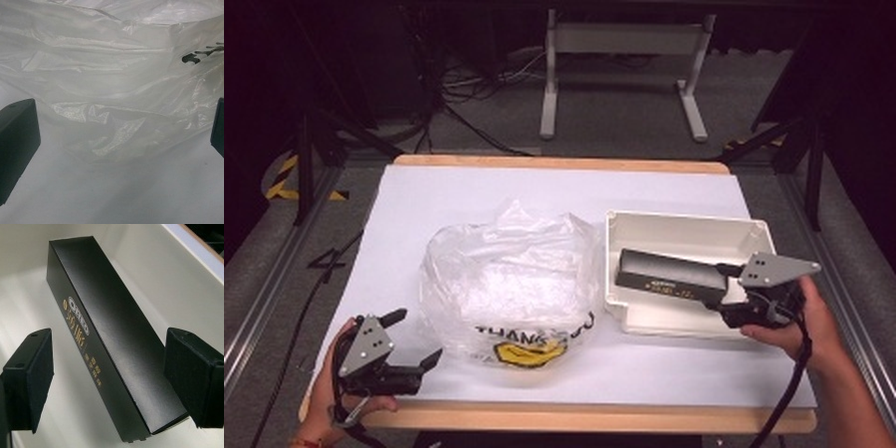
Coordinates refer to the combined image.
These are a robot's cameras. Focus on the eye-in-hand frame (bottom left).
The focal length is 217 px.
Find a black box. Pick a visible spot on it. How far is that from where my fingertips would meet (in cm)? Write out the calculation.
Where the fingertips would meet: pixel (108, 341), depth ≈ 11.2 cm
Black box: pixel (107, 329), depth ≈ 17.0 cm
Forward = object depth − fingertip depth = 17.0 − 11.2 = 5.8 cm
Right of the fingertips ≈ 0.4 cm
Down from the fingertips ≈ -0.6 cm
Distance = √(forward² + right² + down²) = √(5.8² + 0.4² + (-0.6)²) = 5.8 cm
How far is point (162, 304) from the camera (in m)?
0.26
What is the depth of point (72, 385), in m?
0.20
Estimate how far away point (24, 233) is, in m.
0.21
